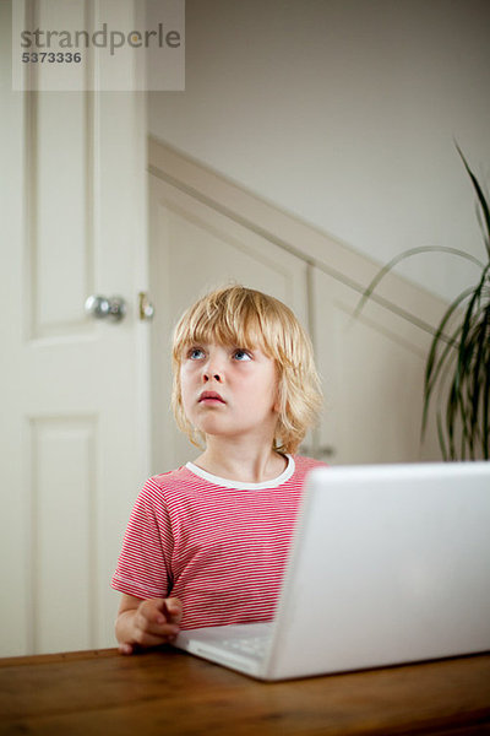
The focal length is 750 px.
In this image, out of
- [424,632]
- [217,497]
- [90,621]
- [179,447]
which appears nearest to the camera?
[424,632]

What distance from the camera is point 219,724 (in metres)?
0.50

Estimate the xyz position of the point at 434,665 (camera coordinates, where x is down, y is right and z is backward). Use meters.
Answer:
(0.26, 0.17, -0.66)

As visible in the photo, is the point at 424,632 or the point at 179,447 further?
the point at 179,447

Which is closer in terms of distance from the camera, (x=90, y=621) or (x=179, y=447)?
(x=90, y=621)

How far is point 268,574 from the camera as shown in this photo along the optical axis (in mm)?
1026

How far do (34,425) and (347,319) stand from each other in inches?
43.0

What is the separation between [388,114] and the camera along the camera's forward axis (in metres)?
2.52

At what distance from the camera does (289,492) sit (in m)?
1.13

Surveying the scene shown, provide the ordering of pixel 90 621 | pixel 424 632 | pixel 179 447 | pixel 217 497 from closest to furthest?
pixel 424 632 → pixel 217 497 → pixel 90 621 → pixel 179 447

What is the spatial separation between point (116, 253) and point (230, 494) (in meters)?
0.77

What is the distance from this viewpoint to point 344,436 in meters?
2.34

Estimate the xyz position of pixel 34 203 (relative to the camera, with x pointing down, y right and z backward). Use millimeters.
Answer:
(-396, -505, -1806)

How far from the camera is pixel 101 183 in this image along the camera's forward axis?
1.71 meters

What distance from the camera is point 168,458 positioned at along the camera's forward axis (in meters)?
2.20

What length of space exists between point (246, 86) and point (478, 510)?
2069 millimetres

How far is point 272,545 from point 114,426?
0.66m

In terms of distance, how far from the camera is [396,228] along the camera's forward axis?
8.13ft

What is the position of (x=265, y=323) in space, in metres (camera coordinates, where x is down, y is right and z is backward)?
(-0.07, 0.03, -1.13)

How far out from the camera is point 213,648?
0.69 metres

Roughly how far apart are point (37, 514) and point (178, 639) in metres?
0.99

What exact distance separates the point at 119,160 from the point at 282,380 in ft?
2.58

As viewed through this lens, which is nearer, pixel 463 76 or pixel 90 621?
pixel 90 621
